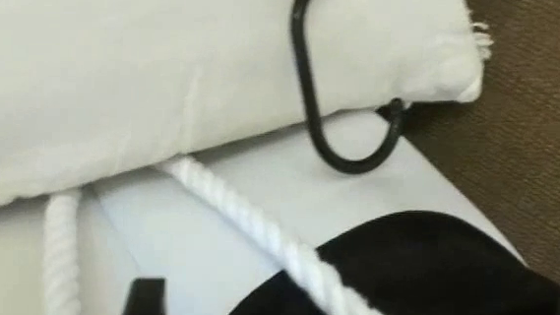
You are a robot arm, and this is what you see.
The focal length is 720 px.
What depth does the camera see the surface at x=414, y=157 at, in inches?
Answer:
16
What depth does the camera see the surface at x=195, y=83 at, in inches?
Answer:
14
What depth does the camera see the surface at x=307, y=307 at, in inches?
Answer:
11
